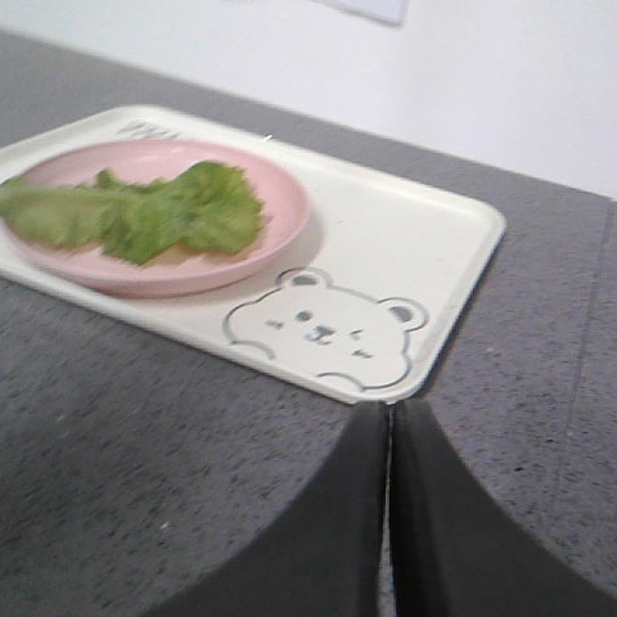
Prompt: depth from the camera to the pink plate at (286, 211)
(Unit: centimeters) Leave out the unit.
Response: 48

